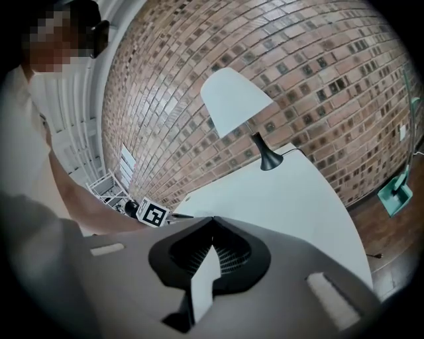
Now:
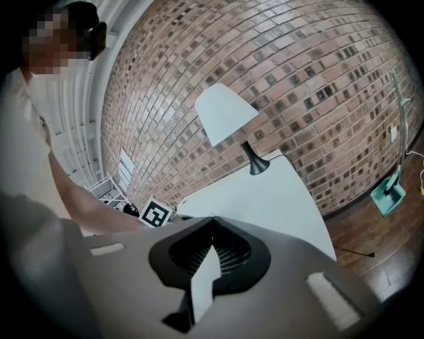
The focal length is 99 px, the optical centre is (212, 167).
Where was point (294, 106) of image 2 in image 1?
[307, 98]
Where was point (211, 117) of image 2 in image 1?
[220, 103]
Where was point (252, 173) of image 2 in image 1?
[263, 168]
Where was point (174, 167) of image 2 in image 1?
[177, 163]
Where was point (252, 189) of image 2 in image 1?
[265, 186]
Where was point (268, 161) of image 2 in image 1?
[281, 156]
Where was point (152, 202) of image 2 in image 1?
[151, 204]
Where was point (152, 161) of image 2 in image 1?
[154, 156]
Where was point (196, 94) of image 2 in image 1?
[201, 82]
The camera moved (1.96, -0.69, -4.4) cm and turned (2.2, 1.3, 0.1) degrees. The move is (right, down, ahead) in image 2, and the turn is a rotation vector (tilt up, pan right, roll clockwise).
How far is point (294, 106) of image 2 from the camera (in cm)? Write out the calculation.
Match in image 1: (307, 98)
Lens distortion: too large to triangulate
Estimated depth ~ 32.9 cm
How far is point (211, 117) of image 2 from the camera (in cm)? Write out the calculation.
Match in image 1: (220, 103)
Lens distortion: too large to triangulate
Estimated depth ~ 30.6 cm
